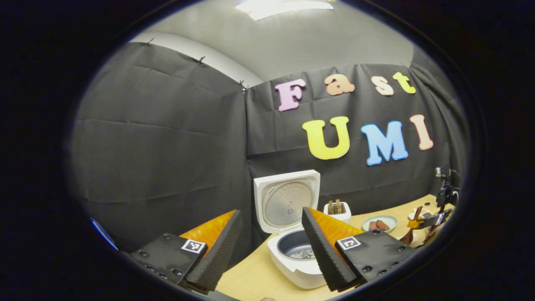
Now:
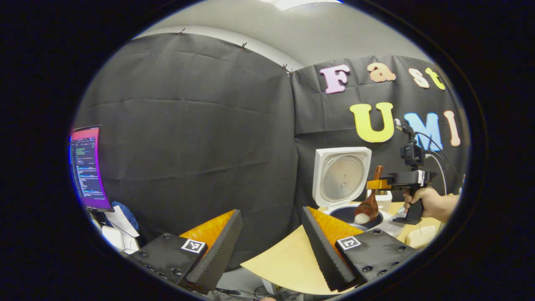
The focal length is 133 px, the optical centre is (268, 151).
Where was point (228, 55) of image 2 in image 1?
[181, 71]
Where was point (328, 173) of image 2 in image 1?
[270, 202]
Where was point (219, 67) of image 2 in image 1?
[171, 85]
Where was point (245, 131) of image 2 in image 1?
[191, 154]
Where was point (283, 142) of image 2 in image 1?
[233, 164]
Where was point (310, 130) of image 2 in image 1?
[261, 151]
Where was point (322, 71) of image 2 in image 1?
[277, 87]
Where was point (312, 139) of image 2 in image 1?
[264, 159]
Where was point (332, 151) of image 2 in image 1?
[272, 180]
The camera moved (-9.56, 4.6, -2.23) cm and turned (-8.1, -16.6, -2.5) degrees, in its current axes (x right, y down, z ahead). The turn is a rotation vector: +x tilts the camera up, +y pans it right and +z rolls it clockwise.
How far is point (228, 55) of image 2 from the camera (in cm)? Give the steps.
Same point in image 1: (181, 71)
Lens distortion: too large to triangulate
Depth ≈ 74.7 cm
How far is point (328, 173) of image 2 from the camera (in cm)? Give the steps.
Same point in image 1: (270, 202)
Lens distortion: too large to triangulate
Depth ≈ 43.9 cm
